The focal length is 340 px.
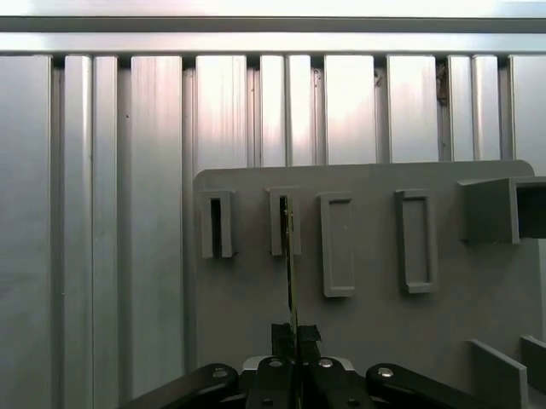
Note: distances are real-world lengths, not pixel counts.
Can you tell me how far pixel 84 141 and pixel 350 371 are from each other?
0.194 meters

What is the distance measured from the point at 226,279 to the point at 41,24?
0.634ft

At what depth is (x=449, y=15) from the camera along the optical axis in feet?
0.689

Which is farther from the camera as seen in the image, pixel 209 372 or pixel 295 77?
pixel 295 77

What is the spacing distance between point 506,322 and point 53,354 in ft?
0.887

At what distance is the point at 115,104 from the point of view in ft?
0.677

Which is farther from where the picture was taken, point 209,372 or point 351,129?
point 351,129

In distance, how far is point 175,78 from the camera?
0.680ft

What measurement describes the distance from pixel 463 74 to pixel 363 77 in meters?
0.065

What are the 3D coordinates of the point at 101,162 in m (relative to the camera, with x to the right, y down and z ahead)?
(-0.104, -0.029, 0.205)

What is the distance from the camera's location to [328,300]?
196 millimetres

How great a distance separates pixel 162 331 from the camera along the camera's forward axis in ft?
0.661

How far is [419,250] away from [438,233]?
0.021m

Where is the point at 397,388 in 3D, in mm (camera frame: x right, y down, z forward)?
(36, 52, 97)

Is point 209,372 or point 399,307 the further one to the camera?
point 399,307

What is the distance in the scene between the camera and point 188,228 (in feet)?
0.669

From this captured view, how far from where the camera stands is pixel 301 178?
0.198 meters

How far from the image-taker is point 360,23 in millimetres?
211

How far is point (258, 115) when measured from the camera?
211 millimetres

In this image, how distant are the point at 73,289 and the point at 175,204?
7.9 cm

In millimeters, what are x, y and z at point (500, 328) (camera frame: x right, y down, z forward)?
(136, 71, 198)
